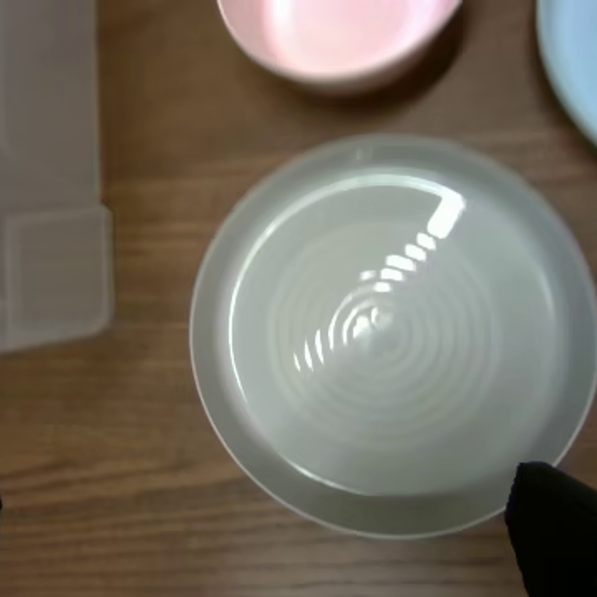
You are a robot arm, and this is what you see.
### How far ahead of your fingertips is the white round plate located at 395,320, counting only the way the gripper faces (centimetres)?
16.5 cm

### How far ahead of your fingertips is the bowl located at 340,47, counting only the way the gripper faces (centimetres)?
23.7 cm

### What is the vertical displacement of the bowl located at 340,47 from the gripper axis in the gripper's frame (centimetres)?
7.3 cm up

### In the left-right direction, how far is the white round plate located at 395,320 from the fingers (centimetres)?
7.3 cm right

### how far sideways is the bowl located at 340,47 from the tool tip
[centimetres]
4.8 cm right

